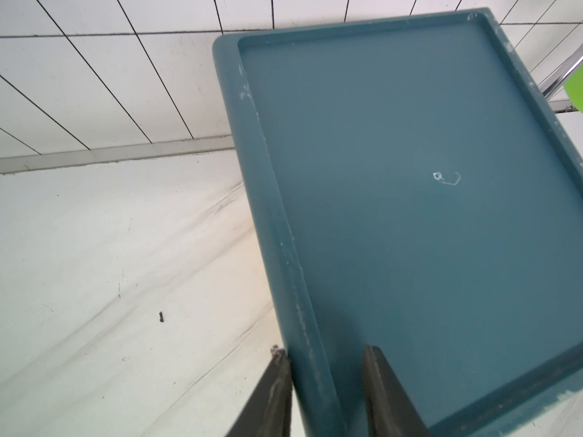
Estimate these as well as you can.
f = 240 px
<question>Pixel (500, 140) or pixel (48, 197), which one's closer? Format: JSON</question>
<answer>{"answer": "pixel (500, 140)"}</answer>
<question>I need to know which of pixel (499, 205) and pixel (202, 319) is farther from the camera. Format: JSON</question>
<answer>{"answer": "pixel (202, 319)"}</answer>
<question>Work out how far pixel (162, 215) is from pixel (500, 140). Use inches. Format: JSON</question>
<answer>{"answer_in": 13.9}</answer>
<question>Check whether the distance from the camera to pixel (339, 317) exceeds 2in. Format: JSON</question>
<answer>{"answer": true}</answer>
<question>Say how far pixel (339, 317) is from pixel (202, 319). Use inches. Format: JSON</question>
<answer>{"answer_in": 9.4}</answer>
